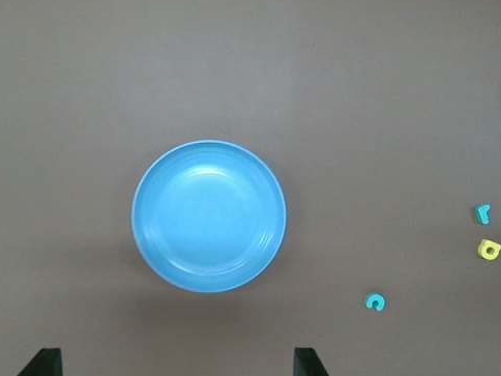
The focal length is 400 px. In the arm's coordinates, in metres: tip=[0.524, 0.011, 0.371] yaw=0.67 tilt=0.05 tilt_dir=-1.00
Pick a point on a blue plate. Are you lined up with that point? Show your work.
Blue plate: at (208, 208)
Where the gripper would land: (197, 212)
Offset right in the image ≈ 0.014 m
Offset up in the image ≈ 0.005 m
Image right, in the arm's axes = (cos(yaw), sin(yaw)) = (cos(0.67), sin(0.67)) = (0.784, 0.621)
Image up, in the arm's axes = (-sin(yaw), cos(yaw)) = (-0.621, 0.784)
Move = offset right × image right + offset up × image up = 0.014 × (0.784, 0.621) + 0.005 × (-0.621, 0.784) = (0.008, 0.013) m
New position = tip + move = (0.524, 0.011) + (0.008, 0.013) = (0.532, 0.024) m
Distance to move = √(0.008² + 0.013²) = 0.015 m
Lined up (within 0.02 m)? 0.015 < 0.02, so yes
